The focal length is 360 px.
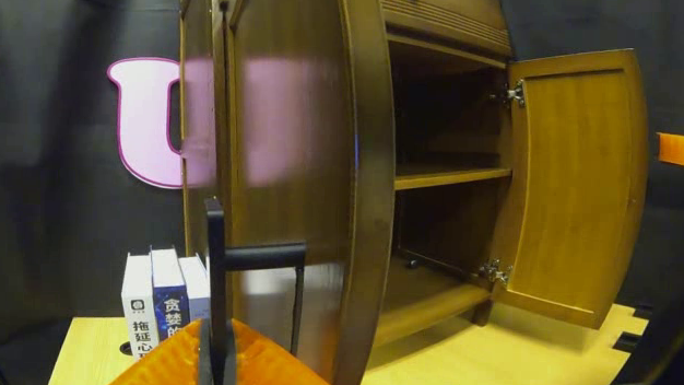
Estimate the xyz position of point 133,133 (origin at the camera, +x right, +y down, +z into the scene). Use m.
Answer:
(-0.371, -0.120, 0.540)

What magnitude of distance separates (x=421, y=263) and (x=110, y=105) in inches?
30.41

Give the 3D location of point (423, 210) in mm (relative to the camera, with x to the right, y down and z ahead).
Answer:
(202, 51, 842)

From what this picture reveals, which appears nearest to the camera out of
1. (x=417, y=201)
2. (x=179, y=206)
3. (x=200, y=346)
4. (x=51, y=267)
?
(x=200, y=346)

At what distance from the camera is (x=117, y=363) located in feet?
1.471

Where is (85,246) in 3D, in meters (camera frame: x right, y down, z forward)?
(-0.455, 0.126, 0.506)

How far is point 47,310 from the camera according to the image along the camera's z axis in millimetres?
420

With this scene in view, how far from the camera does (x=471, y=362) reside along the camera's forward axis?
1.770 feet

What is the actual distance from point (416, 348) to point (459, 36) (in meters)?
0.589

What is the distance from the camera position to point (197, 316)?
33.6 centimetres

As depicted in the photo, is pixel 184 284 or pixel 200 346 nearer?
pixel 200 346

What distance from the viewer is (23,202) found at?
1.163 ft

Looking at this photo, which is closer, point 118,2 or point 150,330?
point 150,330

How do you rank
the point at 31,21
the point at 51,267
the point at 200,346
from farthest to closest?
the point at 51,267
the point at 31,21
the point at 200,346

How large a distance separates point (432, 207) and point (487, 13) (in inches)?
19.16

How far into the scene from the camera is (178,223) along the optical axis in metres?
0.618

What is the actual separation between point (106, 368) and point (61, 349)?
11.0 cm

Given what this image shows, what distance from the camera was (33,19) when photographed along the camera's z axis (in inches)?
12.39

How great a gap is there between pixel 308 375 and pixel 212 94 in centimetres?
31.2

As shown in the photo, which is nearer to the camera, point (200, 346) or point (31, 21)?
point (200, 346)

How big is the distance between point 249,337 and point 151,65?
604 millimetres

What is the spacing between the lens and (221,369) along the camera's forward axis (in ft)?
0.321

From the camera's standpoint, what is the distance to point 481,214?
686 millimetres
